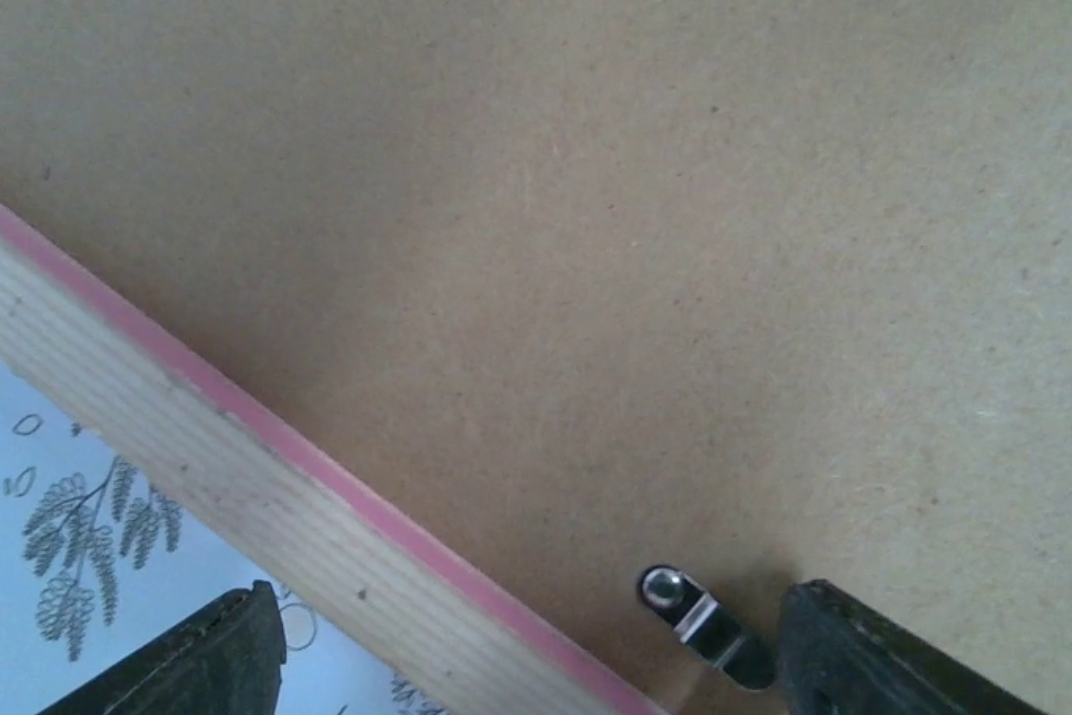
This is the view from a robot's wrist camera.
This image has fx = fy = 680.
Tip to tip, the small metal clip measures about 25 mm.
